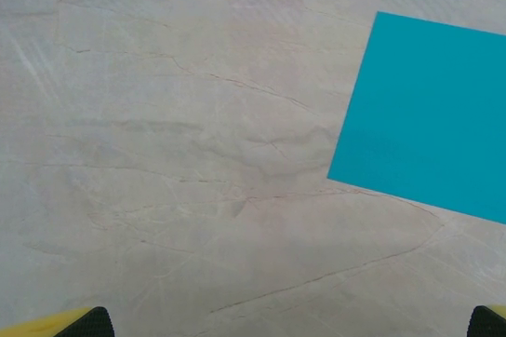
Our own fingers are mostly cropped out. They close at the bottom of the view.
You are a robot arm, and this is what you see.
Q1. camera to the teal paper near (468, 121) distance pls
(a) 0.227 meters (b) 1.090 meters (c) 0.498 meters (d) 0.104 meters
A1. a

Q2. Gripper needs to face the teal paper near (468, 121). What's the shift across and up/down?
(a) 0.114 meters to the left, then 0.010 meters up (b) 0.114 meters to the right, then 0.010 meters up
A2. b

